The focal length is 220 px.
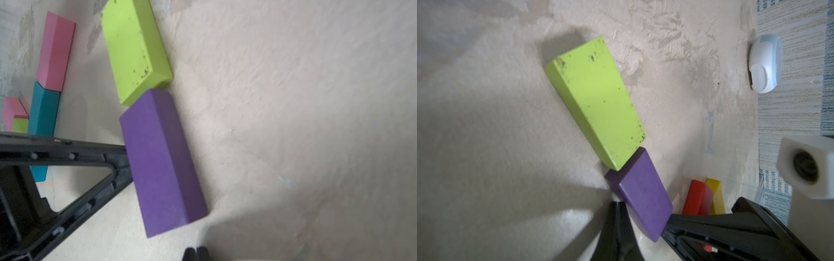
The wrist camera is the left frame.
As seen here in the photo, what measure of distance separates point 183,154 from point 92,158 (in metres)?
0.053

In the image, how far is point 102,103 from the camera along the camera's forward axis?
157 mm

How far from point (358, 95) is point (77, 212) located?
5.38 inches

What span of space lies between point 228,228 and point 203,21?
0.089 meters

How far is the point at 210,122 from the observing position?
0.100m

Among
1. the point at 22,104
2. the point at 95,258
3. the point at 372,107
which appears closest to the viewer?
the point at 372,107

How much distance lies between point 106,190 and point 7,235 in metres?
0.047

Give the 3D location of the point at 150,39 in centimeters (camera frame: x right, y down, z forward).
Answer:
(-3.0, -4.4, 11.3)

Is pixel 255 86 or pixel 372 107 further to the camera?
pixel 255 86

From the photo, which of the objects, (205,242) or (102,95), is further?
(102,95)

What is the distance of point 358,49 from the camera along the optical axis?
69 mm

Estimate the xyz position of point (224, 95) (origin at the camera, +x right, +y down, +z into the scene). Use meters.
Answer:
(0.007, -0.014, 0.096)

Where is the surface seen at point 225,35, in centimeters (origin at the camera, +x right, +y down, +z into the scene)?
(0.7, -3.9, 9.7)

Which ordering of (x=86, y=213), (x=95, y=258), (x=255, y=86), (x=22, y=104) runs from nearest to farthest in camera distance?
(x=255, y=86)
(x=86, y=213)
(x=95, y=258)
(x=22, y=104)

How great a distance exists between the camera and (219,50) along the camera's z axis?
0.099 metres

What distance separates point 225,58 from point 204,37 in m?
0.017

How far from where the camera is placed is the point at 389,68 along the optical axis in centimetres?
6.5

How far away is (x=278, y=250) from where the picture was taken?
0.257 ft

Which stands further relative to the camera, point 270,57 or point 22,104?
point 22,104

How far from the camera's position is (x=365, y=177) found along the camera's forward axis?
6.6 centimetres

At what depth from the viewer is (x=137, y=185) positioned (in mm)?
104

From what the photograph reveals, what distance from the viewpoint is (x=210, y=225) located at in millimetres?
96

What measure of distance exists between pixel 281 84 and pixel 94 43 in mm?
153
